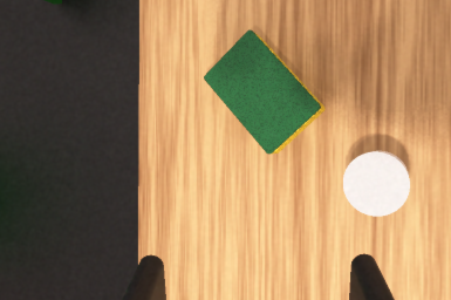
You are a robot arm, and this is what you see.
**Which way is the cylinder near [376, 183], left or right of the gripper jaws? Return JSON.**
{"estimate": "right"}

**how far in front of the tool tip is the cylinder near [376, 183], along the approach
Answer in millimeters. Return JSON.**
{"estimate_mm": 235}

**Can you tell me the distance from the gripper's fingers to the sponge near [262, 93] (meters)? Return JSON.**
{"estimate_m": 0.318}

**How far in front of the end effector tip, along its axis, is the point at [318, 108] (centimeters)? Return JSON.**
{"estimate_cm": 29.6}

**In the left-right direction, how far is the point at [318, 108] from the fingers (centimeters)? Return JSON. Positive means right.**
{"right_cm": 6.1}

